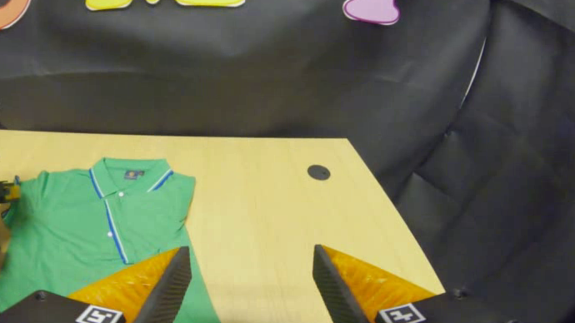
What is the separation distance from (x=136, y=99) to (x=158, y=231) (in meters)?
0.36

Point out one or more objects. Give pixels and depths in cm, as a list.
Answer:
- wooden tabletop [264,196]: 52.2 cm
- green polo shirt [90,228]: 34.3 cm

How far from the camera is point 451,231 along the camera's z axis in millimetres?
823

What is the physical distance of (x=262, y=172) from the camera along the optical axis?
1.910 feet

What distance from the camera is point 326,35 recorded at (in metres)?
0.53

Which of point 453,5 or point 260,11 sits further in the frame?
point 453,5

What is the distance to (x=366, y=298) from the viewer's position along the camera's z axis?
9.5 cm

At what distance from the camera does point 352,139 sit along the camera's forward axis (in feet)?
2.55

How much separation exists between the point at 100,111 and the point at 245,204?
1.440 ft

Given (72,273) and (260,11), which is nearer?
(72,273)

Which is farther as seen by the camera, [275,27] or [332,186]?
[332,186]

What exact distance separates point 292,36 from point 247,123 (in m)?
0.27

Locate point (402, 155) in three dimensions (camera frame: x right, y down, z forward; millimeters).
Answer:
(396, -16, 857)

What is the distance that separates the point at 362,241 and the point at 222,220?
254 mm

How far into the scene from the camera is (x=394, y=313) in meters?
0.07

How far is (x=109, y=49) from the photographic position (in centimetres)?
43.1

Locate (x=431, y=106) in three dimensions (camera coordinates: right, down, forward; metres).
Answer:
(0.453, -0.179, 0.730)

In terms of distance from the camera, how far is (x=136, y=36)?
17.01 inches
